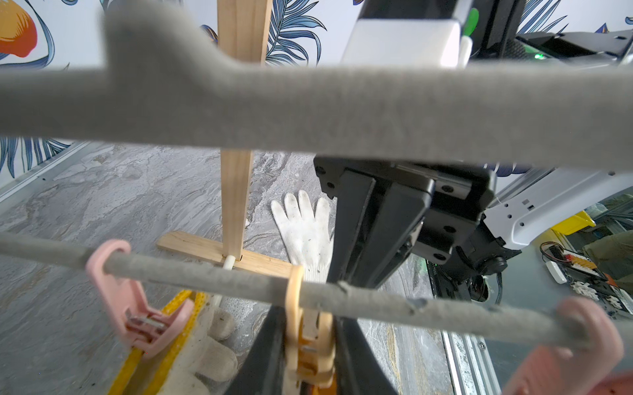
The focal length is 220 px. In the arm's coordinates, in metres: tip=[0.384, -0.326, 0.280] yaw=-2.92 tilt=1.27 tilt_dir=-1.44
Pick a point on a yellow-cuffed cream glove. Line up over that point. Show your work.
Yellow-cuffed cream glove: at (201, 355)
Going straight down, the gripper lands at: (312, 311)
Gap right in the image ~ -0.067 m
Gap up in the image ~ 0.025 m (as if seen from straight overhead; perspective puts the point's pixel below the landing spot)
Image right, in the arm's axes = (cos(yaw), sin(yaw)) = (cos(-2.92), sin(-2.92)) = (-0.976, -0.220)
Image up, in the arm's axes = (-sin(yaw), cos(yaw)) = (0.220, -0.976)
Move = gap right * image right + gap up * image up = -0.067 * (-0.976, -0.220) + 0.025 * (0.220, -0.976) = (0.071, -0.010) m
New position = tip + move = (0.384, -0.326) + (0.071, -0.010) = (0.455, -0.336) m
Length of the move = sqrt(0.071**2 + (-0.010)**2) = 0.072 m
Lined up already (within 0.02 m)? 0.072 >= 0.02, so no
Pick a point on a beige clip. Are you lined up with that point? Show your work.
Beige clip: at (294, 307)
Going straight down, the gripper lands at: (312, 311)
Gap right in the image ~ -0.012 m
Gap up in the image ~ -0.005 m
Image right, in the arm's axes = (cos(yaw), sin(yaw)) = (cos(-2.92), sin(-2.92)) = (-0.976, -0.220)
Image up, in the arm's axes = (-sin(yaw), cos(yaw)) = (0.220, -0.976)
Move = gap right * image right + gap up * image up = -0.012 * (-0.976, -0.220) + (-0.005) * (0.220, -0.976) = (0.011, 0.008) m
New position = tip + move = (0.384, -0.326) + (0.011, 0.008) = (0.395, -0.318) m
Length of the move = sqrt(0.011**2 + 0.008**2) = 0.014 m
Lined up (within 0.02 m)? 0.014 < 0.02, so yes
